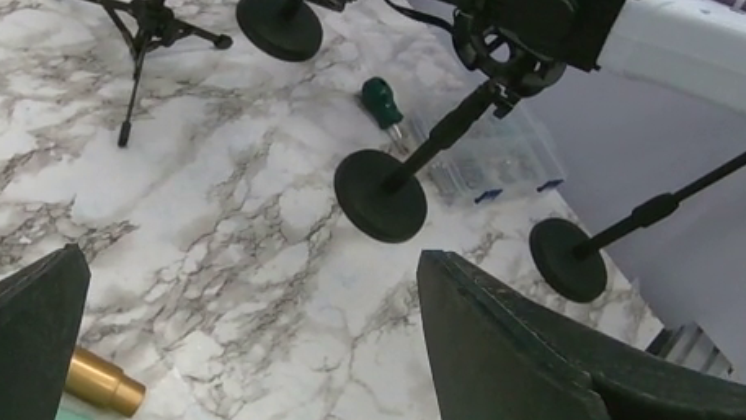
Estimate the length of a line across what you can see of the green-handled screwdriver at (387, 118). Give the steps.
True size ≈ 7.9 cm
Edge pixels: (369, 81), (399, 141)
Apparent size = √((399 - 369)² + (141 - 81)²) = 67 px
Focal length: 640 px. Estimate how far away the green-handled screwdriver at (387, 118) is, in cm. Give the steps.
Depth = focal length × true size / apparent size = 640 × 7.9 / 67 = 75.5 cm
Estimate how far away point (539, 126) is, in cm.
84.9
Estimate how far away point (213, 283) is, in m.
0.545
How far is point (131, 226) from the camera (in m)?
0.539
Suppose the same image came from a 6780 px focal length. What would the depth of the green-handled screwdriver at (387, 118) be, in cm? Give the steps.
Depth = focal length × true size / apparent size = 6780 × 7.9 / 67 = 799.4 cm
